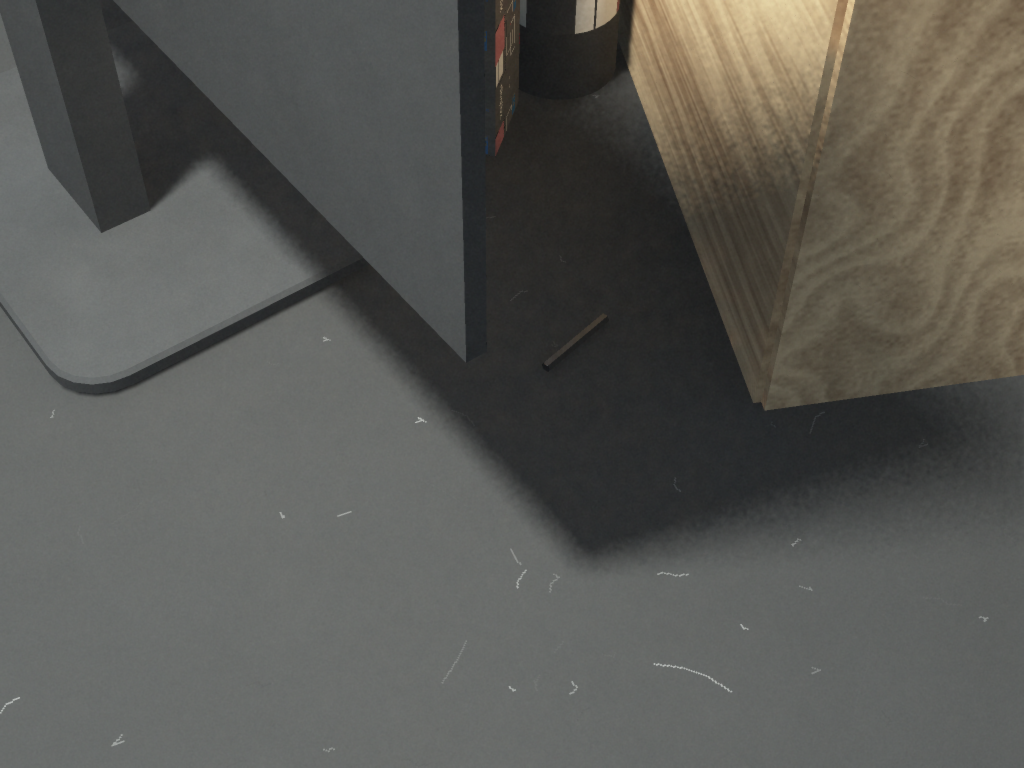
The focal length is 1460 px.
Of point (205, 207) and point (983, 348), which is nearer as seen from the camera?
point (983, 348)

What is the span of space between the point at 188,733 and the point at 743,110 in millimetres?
315

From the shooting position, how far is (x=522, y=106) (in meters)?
0.740

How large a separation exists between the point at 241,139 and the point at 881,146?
1.078 ft

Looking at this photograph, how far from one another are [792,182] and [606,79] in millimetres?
242

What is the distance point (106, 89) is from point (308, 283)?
4.63 inches

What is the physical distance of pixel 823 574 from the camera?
560mm

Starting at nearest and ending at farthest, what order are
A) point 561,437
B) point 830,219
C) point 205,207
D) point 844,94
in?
point 844,94
point 830,219
point 561,437
point 205,207

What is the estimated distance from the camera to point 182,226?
0.667m

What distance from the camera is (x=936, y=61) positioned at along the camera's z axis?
48.3 centimetres

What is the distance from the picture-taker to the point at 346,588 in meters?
0.554

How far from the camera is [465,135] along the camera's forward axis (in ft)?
1.270

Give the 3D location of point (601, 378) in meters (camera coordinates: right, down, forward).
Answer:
(0.038, -0.002, 0.623)

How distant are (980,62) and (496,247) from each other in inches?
9.93

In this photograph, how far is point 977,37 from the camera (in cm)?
47.9

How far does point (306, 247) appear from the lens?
65.9cm

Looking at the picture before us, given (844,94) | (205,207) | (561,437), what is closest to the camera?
(844,94)

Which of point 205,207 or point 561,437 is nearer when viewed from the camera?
point 561,437

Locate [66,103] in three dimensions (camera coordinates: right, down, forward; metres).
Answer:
(-0.185, -0.117, 0.608)

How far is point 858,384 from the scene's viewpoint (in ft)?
2.003

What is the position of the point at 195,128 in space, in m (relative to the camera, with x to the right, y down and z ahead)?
(-0.154, -0.124, 0.712)

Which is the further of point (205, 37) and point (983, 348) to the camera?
point (983, 348)

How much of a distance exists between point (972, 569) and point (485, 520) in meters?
0.189
